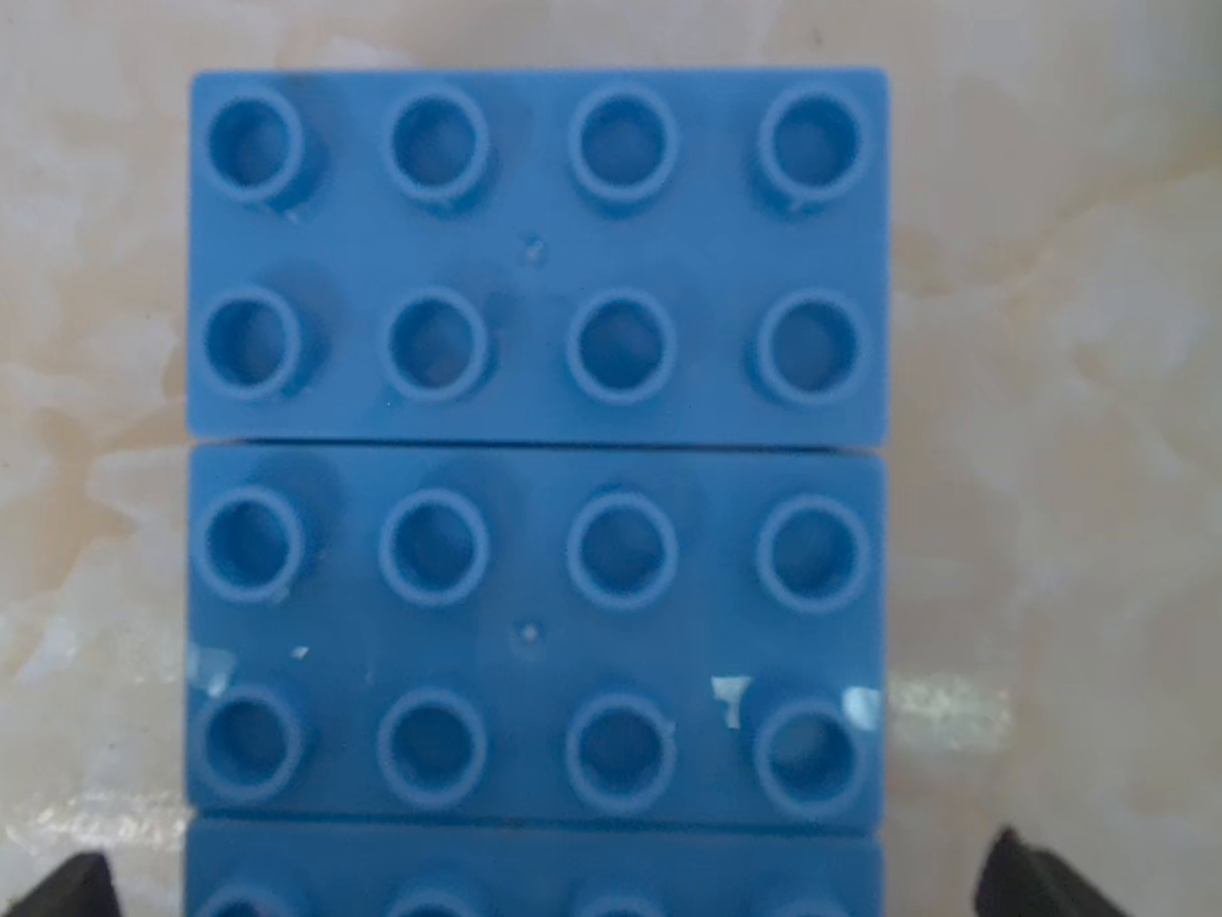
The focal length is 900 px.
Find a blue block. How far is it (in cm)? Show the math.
Pixel: (513, 635)
Edge pixels: (189, 631), (883, 642)
Size in the image = sqrt((883 - 189)^2 + (642 - 631)^2) = 694 px
Actual size: about 6.1 cm
Distance from the camera = focal length * actual size / size in the image = 900 * 6.1 / 694 = 7.9 cm
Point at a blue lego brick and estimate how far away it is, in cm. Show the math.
Pixel: (495, 256)
Edge pixels: (190, 258), (888, 258)
Size in the image = 888 - 190 = 698 px
Actual size: about 6.1 cm
Distance from the camera = focal length * actual size / size in the image = 900 * 6.1 / 698 = 7.9 cm
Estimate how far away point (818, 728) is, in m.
0.078
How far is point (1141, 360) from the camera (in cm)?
11.7
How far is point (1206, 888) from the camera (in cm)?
11.7
